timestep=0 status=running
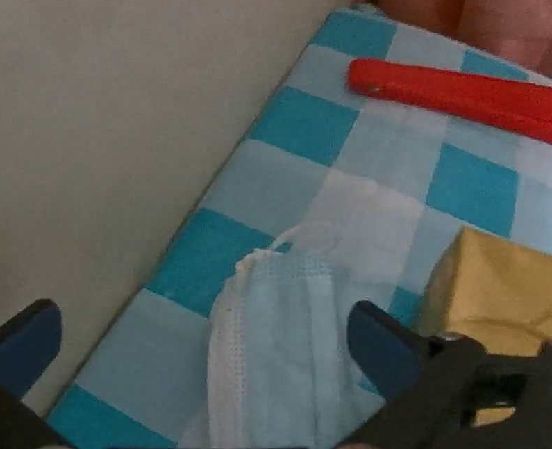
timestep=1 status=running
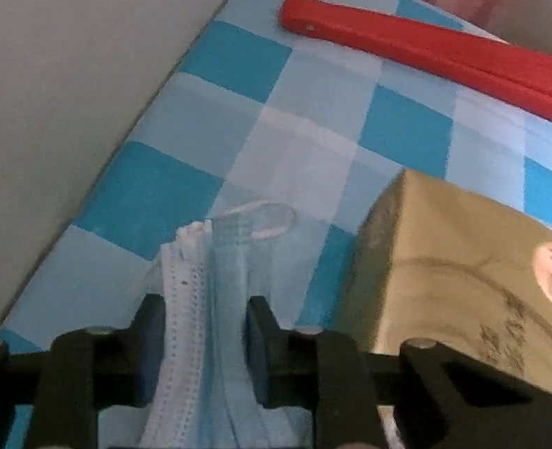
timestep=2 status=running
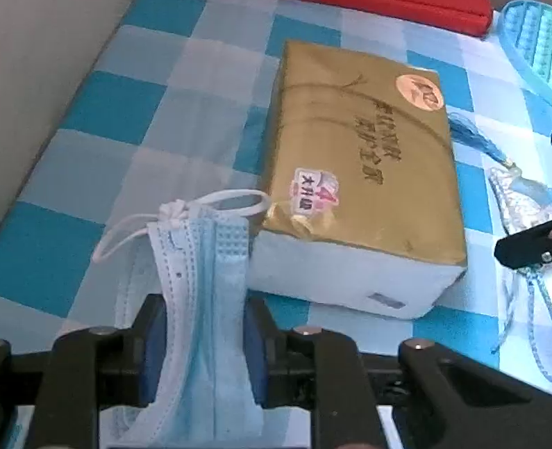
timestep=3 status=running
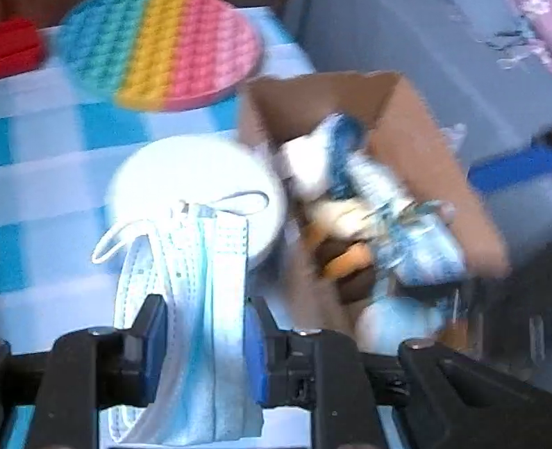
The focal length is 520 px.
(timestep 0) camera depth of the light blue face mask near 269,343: 8.0 inches
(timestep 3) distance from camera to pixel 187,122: 16.8 inches
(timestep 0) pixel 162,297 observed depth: 9.3 inches
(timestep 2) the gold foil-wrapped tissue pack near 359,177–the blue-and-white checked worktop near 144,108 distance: 6.1 inches
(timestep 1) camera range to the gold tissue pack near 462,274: 7.0 inches
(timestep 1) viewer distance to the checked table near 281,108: 11.2 inches
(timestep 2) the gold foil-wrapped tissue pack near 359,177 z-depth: 9.1 inches
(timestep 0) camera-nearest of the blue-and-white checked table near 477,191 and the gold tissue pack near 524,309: The gold tissue pack
